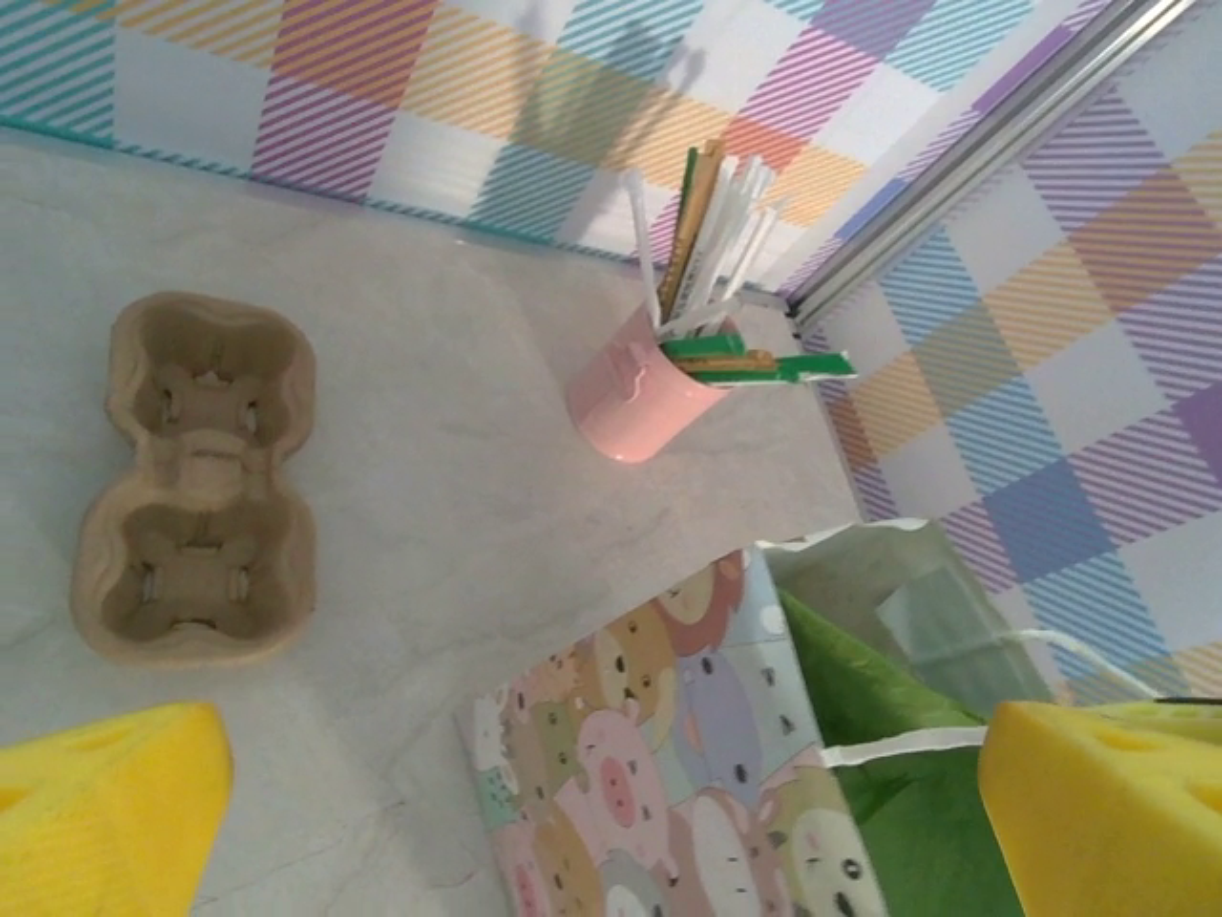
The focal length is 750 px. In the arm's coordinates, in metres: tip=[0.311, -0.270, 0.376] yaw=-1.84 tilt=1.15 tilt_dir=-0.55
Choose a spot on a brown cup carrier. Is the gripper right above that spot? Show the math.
Brown cup carrier: pixel (193, 480)
Going straight down, the gripper lands: below the image
Offset right in the image ≈ -0.062 m
Offset up in the image ≈ 0.189 m
Image right, in the arm's axes = (cos(yaw), sin(yaw)) = (cos(-1.84), sin(-1.84)) = (-0.266, -0.964)
Image up, in the arm's axes = (-sin(yaw), cos(yaw)) = (0.964, -0.266)
Move = offset right × image right + offset up × image up = -0.062 × (-0.266, -0.964) + 0.189 × (0.964, -0.266) = (0.199, 0.009) m
Goal = tip + move = (0.311, -0.270) + (0.199, 0.009) = (0.510, -0.261) m
Length of the move = √(0.199² + 0.009²) = 0.199 m
Lined up (within 0.02 m)? 0.199 ≥ 0.02, so no
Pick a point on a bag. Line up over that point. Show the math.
Bag: pixel (669, 767)
Going straight down, the gripper lands: below the image
Offset right in the image ≈ 0.122 m
Offset up in the image ≈ 0.043 m
Image right, in the arm's axes = (cos(yaw), sin(yaw)) = (cos(-1.84), sin(-1.84)) = (-0.266, -0.964)
Image up, in the arm's axes = (-sin(yaw), cos(yaw)) = (0.964, -0.266)
Move = offset right × image right + offset up × image up = 0.122 × (-0.266, -0.964) + 0.043 × (0.964, -0.266) = (0.009, -0.129) m
Goal = tip + move = (0.311, -0.270) + (0.009, -0.129) = (0.320, -0.399) m
Length of the move = √(0.009² + (-0.129)²) = 0.129 m
Lined up to begin with (within 0.02 m)? 0.129 ≥ 0.02, so no
